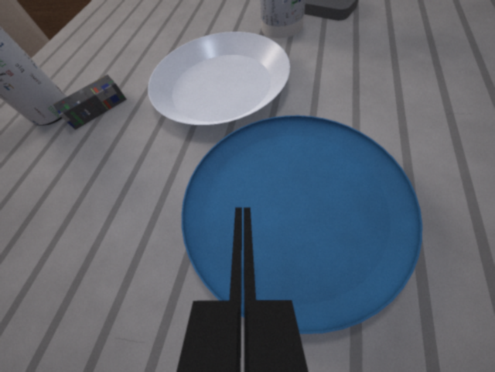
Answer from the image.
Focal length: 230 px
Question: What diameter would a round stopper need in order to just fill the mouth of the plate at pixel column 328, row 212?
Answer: 18.0 cm

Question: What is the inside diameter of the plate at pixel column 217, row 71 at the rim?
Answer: 16.3 cm

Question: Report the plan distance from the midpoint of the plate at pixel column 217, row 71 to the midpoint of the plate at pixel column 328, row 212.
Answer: 18.0 cm

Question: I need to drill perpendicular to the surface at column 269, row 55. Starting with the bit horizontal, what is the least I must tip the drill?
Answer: 49°

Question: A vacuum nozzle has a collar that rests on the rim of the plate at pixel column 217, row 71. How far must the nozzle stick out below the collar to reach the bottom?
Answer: 1.8 cm

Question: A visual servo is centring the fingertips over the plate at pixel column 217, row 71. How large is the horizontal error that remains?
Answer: 20.0 cm

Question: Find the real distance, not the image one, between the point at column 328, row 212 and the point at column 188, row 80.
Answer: 23.8 cm

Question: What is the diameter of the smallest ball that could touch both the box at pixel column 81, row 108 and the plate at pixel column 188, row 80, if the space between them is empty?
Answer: 3.9 cm

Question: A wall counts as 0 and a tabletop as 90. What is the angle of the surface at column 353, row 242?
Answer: 90°

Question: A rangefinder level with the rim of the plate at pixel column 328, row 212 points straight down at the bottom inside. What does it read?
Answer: 1.1 cm

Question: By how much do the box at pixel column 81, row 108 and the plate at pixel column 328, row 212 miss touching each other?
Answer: 15.9 cm

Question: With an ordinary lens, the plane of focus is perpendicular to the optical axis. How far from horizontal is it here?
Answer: 30°

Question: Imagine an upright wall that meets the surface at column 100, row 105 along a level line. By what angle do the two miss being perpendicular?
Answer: 90°

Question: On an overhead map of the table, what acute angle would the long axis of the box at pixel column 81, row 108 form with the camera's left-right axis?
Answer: 40°

